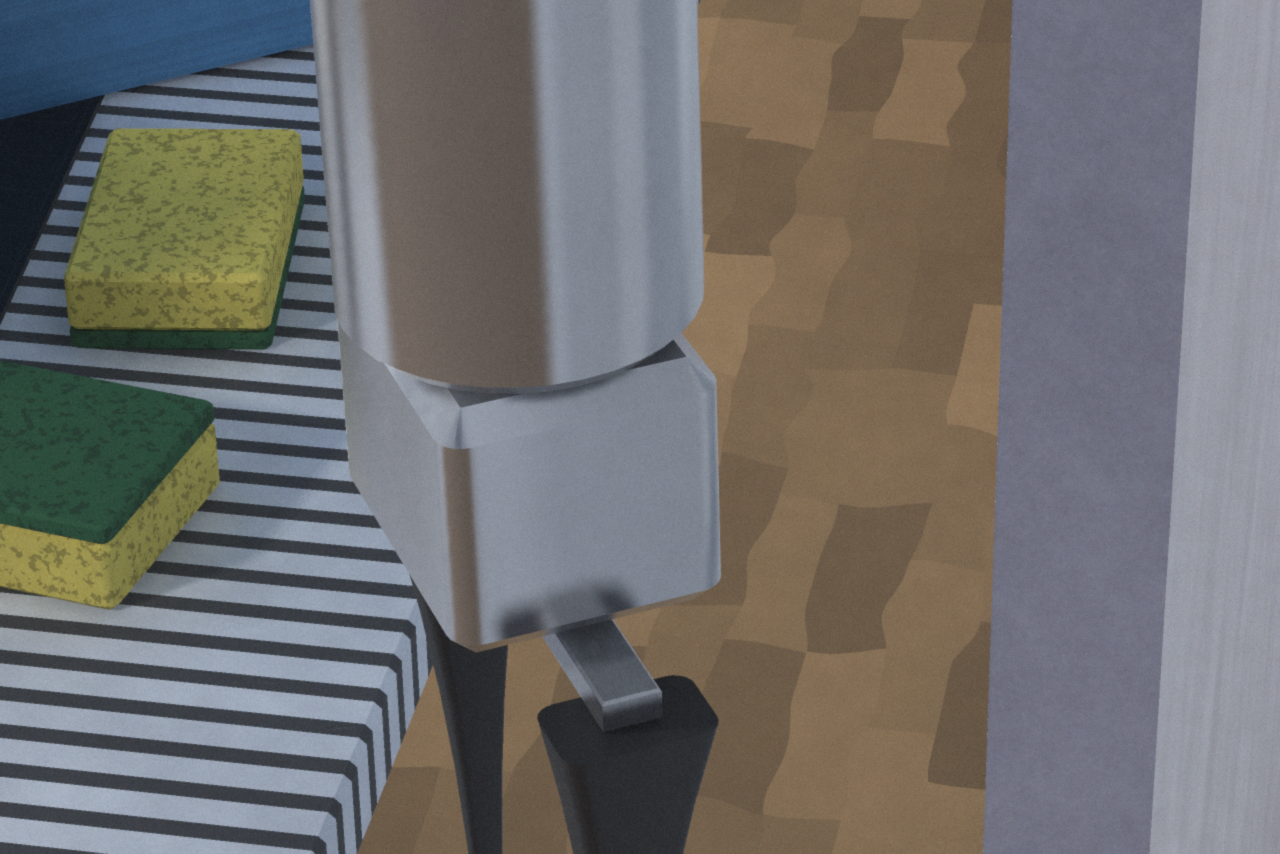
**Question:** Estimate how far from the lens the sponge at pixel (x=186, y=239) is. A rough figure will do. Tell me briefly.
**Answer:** Maybe 1.2 m.

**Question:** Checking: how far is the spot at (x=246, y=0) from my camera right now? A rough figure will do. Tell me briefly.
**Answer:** Around 1.4 m.

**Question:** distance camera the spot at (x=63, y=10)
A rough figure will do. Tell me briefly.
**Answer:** 1.3 m.

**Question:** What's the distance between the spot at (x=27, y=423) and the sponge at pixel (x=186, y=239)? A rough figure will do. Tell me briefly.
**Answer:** Close to 0.1 m.

